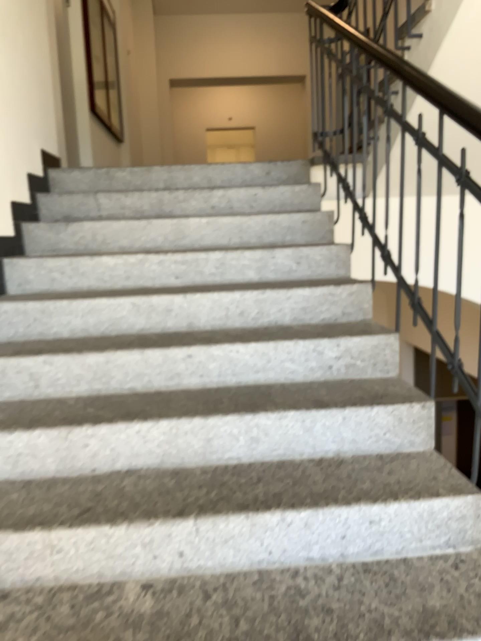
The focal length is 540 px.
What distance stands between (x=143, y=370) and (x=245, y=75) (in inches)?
81.8

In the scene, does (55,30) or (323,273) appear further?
(55,30)

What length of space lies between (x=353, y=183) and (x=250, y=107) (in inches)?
32.6

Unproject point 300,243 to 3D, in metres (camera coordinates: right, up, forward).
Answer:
(0.26, 0.30, 2.27)

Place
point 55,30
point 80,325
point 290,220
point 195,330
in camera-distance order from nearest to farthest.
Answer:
1. point 80,325
2. point 195,330
3. point 290,220
4. point 55,30

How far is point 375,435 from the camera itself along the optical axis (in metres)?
1.67

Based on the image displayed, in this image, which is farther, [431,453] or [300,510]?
[431,453]

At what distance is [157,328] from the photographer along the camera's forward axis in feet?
5.16

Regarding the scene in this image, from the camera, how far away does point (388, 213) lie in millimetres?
2086

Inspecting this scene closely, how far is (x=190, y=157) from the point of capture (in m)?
2.34

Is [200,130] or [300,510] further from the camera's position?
[200,130]

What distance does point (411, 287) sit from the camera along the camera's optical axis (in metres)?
1.48

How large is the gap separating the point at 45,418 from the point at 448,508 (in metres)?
1.18

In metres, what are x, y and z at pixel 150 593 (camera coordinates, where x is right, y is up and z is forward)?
(-0.22, -0.68, 1.31)

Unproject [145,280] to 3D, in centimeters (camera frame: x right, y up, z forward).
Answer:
(-34, 12, 198)

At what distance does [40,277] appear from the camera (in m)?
2.05

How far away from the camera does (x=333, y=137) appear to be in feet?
8.95

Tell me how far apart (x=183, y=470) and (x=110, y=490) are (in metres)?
0.21

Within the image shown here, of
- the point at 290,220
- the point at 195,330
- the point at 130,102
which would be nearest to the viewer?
the point at 195,330

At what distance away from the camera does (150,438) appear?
1605 mm

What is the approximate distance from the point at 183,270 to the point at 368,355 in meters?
0.73

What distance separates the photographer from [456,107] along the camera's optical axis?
5.50ft

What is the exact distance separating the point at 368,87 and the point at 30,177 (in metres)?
1.44
